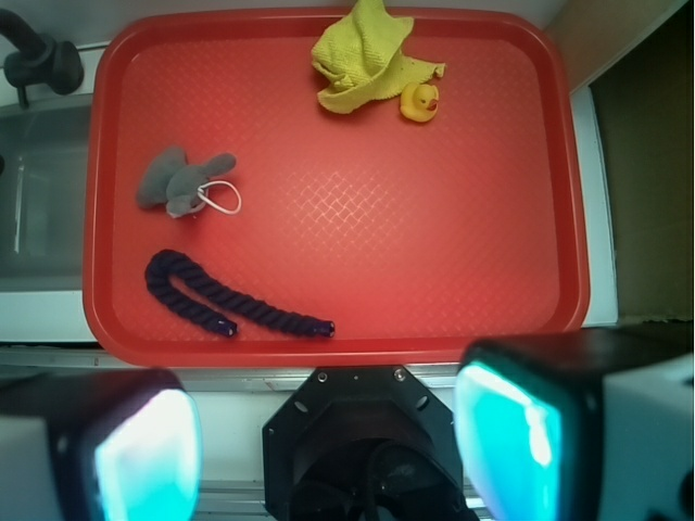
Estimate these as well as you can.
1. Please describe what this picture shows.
The picture shows a red tray holding a yellow cloth, a small yellow rubber duck, a grey plush toy with a white loop and a dark twisted rope, with parts of a gripper visible at the lower edge.
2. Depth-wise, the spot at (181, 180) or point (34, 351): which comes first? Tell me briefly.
Looks like the spot at (181, 180).
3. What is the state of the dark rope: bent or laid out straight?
Bent back on itself
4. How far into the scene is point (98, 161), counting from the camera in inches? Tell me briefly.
10.9 in, roughly.
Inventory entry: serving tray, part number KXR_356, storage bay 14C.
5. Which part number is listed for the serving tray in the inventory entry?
The part number listed for the serving tray is KXR_356.
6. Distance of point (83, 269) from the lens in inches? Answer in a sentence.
I'd estimate 10.6 in.
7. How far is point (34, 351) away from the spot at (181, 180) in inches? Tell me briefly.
Estimated: 8.1 in.
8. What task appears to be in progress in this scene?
A robotic gripper appears to be positioned over a tray, possibly in order to pick up or sort the items on it.
